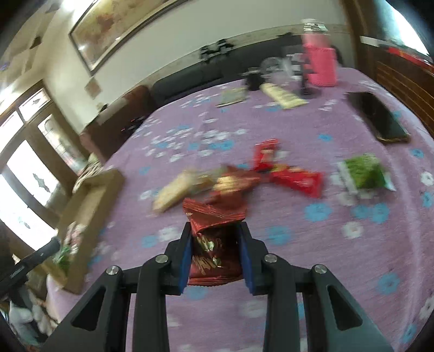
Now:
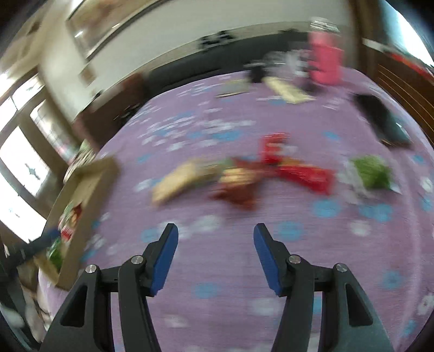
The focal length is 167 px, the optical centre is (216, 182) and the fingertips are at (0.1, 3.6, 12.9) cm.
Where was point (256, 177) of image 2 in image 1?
[248, 184]
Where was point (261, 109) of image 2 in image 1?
[256, 117]
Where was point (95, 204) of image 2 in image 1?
[101, 213]
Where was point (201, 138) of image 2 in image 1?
[199, 149]
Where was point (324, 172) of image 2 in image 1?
[316, 175]
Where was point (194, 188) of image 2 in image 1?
[190, 197]
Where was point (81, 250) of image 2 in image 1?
[88, 255]
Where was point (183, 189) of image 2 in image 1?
[180, 198]
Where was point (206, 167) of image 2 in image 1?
[200, 176]
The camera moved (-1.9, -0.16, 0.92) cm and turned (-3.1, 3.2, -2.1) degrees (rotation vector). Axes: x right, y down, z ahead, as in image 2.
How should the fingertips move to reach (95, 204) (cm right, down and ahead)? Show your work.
Same point in image 1: (101, 213)
Lens distortion: too large to triangulate
Estimated depth ~ 25.0 cm
Right of the camera ~ -22.6 cm
Down from the camera ~ 4.0 cm
From the fingertips = (right, down, depth) - fingertips = (-22.6, 4.0, 25.0) - (0.1, 3.6, 12.9) = (-22.7, 0.4, 12.1) cm
Between the fingers? no
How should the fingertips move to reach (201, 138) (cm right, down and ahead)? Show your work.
Same point in image 1: (199, 149)
Lens distortion: small
With the camera's turn undone = (199, 149) rotated by (3.1, -3.2, 2.1) degrees = (191, 138)
Shift in x = 191 - 201 = -10 px
Pixels from centre = 191 - 216 = -25 px
Depth = (focal length * move right - pixels from centre * move ahead) / shift = (167 * (-1.9) - (-25) * 0.92) / (-10) = (-317.3 - (-23)) / (-10) = -294.3 / (-10) = 29.4 cm
Right of the camera ~ -2.6 cm
Down from the camera ~ -8.0 cm
From the fingertips = (right, down, depth) - fingertips = (-2.6, -8.0, 29.4) - (0.1, 3.6, 12.9) = (-2.7, -11.6, 16.5) cm
Between the fingers? no
